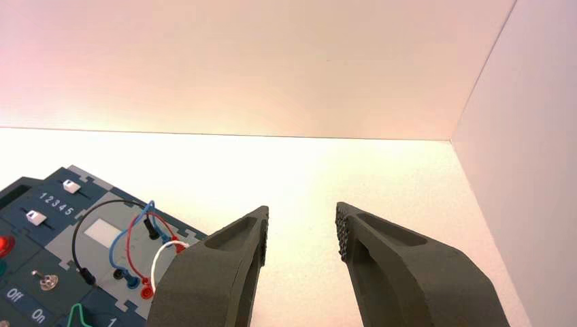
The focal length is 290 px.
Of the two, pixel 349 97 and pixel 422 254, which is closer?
pixel 422 254

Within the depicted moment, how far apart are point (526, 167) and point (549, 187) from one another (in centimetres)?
4.1

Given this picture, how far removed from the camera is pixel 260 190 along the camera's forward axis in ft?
1.683

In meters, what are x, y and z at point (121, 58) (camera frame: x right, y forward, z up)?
(-0.287, 0.507, 0.188)

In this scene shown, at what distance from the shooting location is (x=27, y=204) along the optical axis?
1.316ft

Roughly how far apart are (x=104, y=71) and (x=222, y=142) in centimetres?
24.9

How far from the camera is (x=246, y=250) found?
0.285 ft

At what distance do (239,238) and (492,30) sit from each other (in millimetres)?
537

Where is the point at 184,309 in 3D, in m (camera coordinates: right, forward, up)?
(-0.024, 0.068, -0.034)

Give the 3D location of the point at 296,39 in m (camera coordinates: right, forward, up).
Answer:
(0.020, 0.467, 0.204)

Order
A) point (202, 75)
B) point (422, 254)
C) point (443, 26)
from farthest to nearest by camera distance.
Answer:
point (202, 75) > point (443, 26) > point (422, 254)

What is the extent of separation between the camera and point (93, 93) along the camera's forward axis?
56.3cm

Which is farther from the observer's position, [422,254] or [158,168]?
[158,168]

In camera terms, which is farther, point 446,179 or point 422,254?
point 446,179

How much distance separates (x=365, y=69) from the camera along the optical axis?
495 millimetres

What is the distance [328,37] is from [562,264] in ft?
1.420

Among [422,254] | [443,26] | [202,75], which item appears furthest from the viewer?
[202,75]

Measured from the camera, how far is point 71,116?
608 millimetres

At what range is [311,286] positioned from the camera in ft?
1.314

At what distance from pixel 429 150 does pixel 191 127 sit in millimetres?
486

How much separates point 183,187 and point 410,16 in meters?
0.465

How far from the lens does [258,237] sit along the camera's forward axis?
104 mm

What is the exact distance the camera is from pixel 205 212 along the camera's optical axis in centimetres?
48.3
